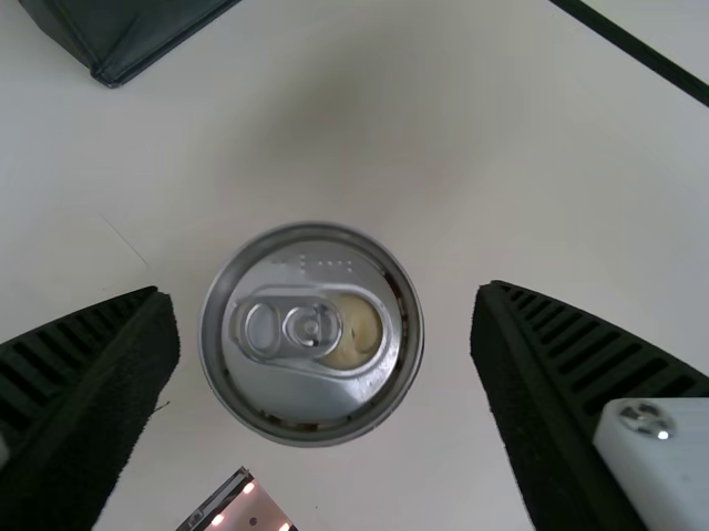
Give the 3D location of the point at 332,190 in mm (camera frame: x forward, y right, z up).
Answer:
(275, -14, 43)

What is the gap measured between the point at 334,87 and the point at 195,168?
10.8 centimetres

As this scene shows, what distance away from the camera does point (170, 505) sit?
22.3cm

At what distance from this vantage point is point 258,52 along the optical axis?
0.993ft

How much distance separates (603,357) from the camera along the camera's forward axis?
0.083 m

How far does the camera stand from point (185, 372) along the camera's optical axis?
24.1 centimetres

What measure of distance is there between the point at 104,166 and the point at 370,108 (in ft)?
0.581

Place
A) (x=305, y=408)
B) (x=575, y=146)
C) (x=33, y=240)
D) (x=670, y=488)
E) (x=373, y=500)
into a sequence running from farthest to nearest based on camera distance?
1. (x=575, y=146)
2. (x=33, y=240)
3. (x=373, y=500)
4. (x=305, y=408)
5. (x=670, y=488)

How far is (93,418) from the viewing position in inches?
3.13

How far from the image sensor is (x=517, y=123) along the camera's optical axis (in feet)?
0.960

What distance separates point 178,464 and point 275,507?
5.6 cm

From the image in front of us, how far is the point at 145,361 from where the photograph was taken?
0.101 meters

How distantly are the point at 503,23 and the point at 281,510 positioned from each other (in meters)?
0.352

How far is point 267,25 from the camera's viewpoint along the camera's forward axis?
0.309 metres

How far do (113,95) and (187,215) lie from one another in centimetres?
10.5

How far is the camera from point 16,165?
0.273 m

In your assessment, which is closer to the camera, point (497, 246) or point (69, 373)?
point (69, 373)

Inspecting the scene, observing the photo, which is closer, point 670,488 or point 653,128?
point 670,488

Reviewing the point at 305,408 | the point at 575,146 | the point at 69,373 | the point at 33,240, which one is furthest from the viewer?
the point at 575,146

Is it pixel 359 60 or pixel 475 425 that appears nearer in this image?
pixel 475 425

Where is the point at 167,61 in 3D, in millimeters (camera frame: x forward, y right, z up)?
(298, -130, 138)

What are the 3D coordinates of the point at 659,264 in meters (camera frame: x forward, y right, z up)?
(0.267, 0.191, -0.004)
